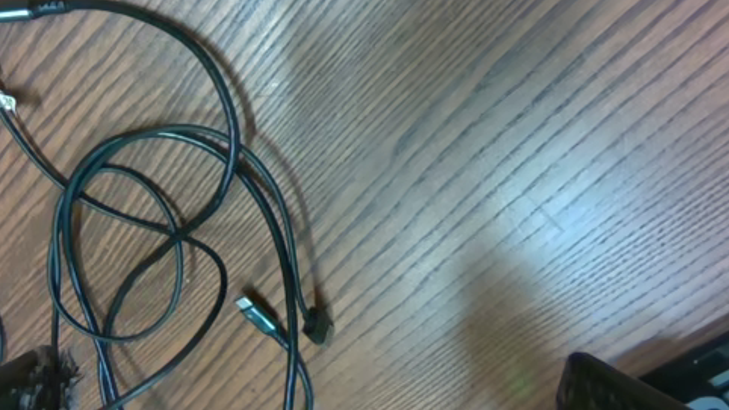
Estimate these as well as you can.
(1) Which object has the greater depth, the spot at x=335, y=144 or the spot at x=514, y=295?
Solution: The spot at x=514, y=295.
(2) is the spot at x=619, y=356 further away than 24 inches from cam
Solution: No.
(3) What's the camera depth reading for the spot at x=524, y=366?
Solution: 11.7 inches.
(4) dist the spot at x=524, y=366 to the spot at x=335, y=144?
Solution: 6.9 inches.
